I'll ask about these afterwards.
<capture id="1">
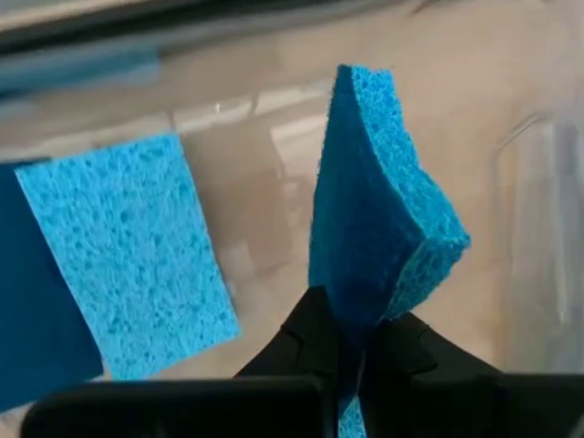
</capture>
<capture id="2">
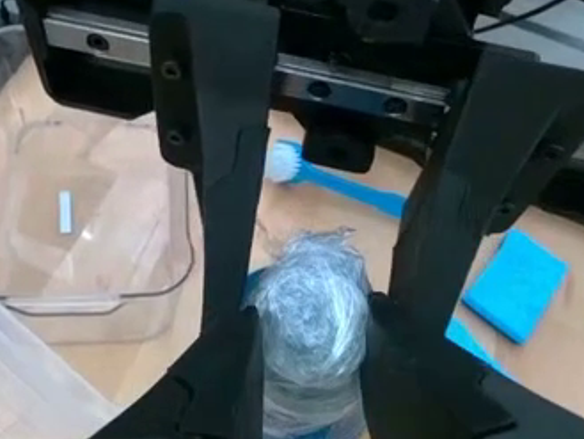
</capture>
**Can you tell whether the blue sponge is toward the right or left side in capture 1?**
left

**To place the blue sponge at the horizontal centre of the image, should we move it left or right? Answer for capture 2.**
left

